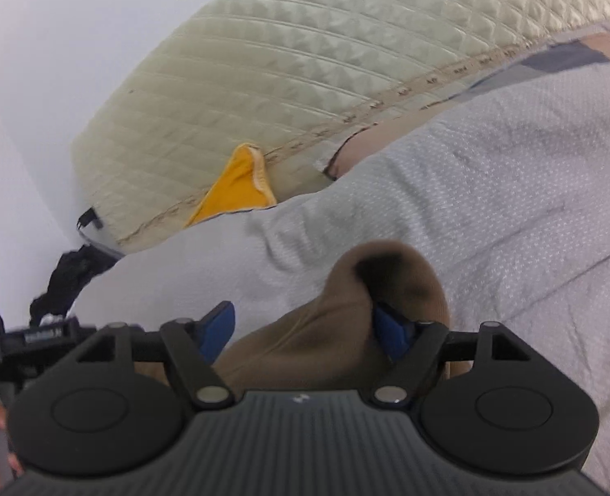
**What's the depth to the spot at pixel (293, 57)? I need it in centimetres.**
Approx. 51 centimetres.

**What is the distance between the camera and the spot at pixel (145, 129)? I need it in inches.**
Approx. 25 inches.

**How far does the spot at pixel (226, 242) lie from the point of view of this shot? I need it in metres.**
Approx. 0.43 metres.

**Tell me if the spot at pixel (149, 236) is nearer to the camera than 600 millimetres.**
No.

